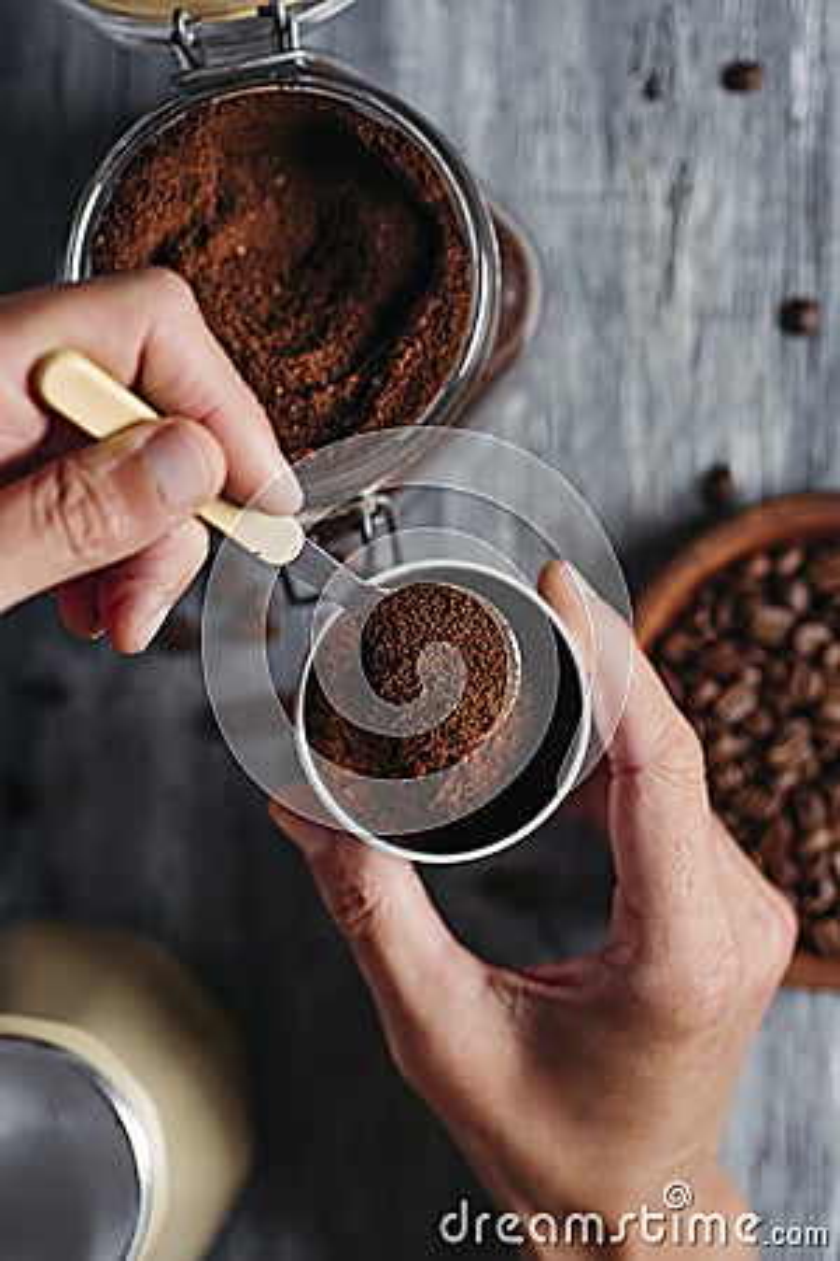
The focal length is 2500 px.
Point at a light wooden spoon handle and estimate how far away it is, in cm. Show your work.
Pixel: (127, 413)
Opposite edges: (43, 360), (292, 559)
Size in pixels = √((292 − 43)² + (559 − 360)²) = 319 px
Actual size ≈ 6.8 cm
Distance = focal length × actual size ÷ size in pixels = 2500 × 6.8 ÷ 319 = 53.3 cm
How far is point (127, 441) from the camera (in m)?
0.527
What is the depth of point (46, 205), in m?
0.697
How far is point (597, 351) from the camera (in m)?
0.687
